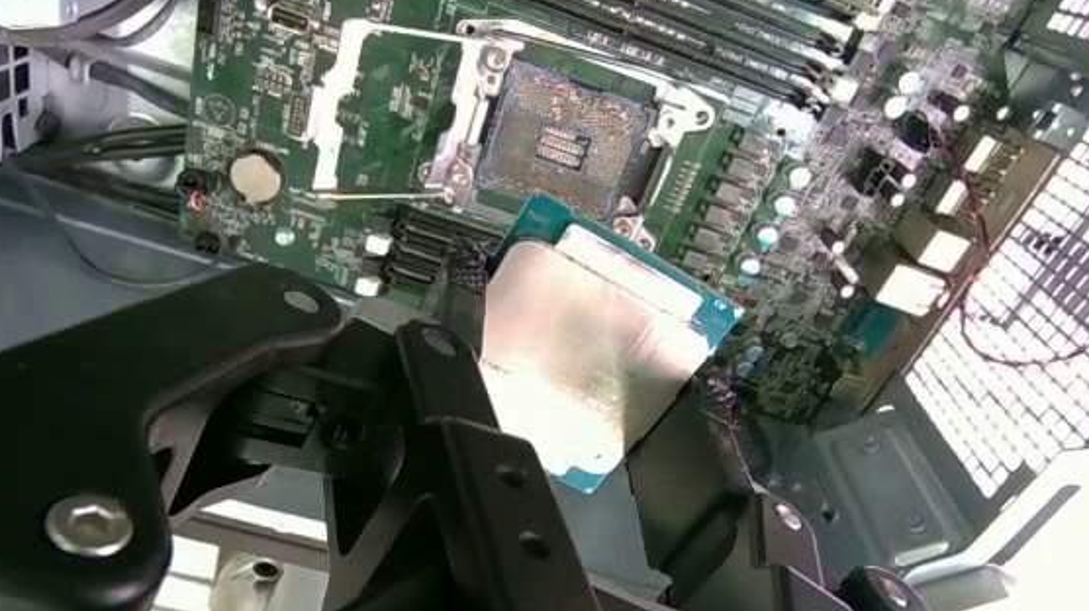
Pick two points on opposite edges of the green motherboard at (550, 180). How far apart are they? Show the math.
Actual size ≈ 30.2 cm
Endpoints: (185, 180), (939, 180)
Size in the image = 939 − 185 = 754 px
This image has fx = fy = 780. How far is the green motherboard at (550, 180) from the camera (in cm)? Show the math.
Depth = focal length × actual size ÷ size in the image = 780 × 30.2 ÷ 754 = 31.2 cm
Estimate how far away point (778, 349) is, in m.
0.358
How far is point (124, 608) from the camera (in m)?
0.060
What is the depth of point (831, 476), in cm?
31.0
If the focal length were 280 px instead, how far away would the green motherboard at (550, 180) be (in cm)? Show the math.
Depth = focal length × actual size ÷ size in the image = 280 × 30.2 ÷ 754 = 11.2 cm
